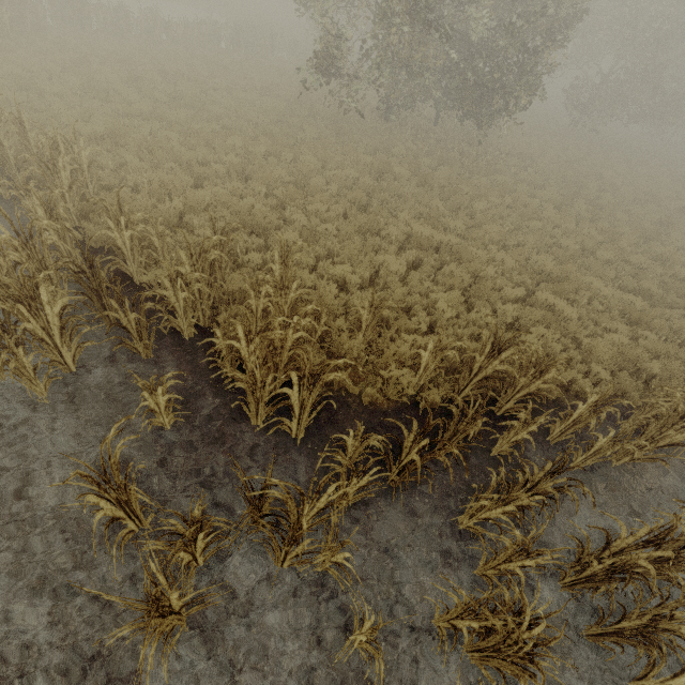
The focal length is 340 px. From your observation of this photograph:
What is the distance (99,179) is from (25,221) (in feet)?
7.12

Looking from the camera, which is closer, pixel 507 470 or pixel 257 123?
pixel 507 470

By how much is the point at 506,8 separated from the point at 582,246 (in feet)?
41.0

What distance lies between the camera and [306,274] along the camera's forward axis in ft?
24.2

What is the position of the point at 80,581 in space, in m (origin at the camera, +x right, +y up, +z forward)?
(-2.84, -2.59, 3.71)

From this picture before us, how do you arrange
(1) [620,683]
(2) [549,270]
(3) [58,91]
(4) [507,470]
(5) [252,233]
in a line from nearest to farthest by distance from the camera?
(1) [620,683] → (4) [507,470] → (5) [252,233] → (2) [549,270] → (3) [58,91]

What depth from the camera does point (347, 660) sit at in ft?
12.1

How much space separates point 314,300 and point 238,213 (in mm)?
3298

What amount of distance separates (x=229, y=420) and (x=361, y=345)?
2643 millimetres

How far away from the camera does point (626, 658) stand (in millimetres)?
4191

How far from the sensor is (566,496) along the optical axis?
555 cm

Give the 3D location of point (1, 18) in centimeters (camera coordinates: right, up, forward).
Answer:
(-1580, 1501, 1588)

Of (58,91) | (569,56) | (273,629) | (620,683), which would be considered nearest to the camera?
(273,629)

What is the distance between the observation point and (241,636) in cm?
366

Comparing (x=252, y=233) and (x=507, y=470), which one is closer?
(x=507, y=470)

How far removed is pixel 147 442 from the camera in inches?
191

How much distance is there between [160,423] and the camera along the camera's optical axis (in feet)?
15.9

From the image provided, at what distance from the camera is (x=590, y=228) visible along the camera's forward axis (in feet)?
42.4

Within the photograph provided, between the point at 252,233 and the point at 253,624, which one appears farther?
the point at 252,233

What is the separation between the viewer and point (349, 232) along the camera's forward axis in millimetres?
9172

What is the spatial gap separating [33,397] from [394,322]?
19.8 ft

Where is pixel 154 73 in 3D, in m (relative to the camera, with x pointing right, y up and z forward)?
(-8.72, 12.50, 15.90)
